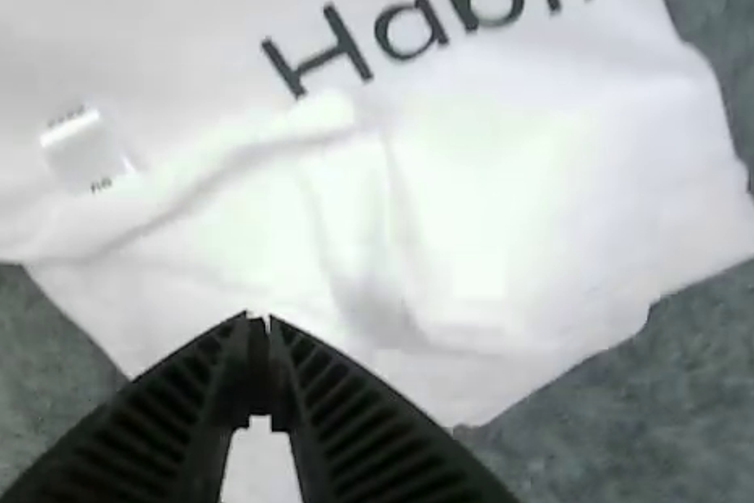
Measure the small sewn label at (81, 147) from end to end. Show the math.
Physical size ≈ 2.0 cm
Edge pixels: (63, 116), (107, 190)
Size in pixels = √((107 - 63)² + (190 - 116)²) = 86 px
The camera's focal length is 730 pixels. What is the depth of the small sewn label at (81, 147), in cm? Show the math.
Depth = focal length × physical size / size in pixels = 730 × 2.0 / 86 = 17.0 cm
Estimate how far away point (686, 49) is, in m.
0.166
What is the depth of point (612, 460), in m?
0.220
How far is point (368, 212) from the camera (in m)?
0.182
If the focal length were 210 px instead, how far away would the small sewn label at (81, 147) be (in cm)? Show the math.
Depth = focal length × physical size / size in pixels = 210 × 2.0 / 86 = 4.9 cm
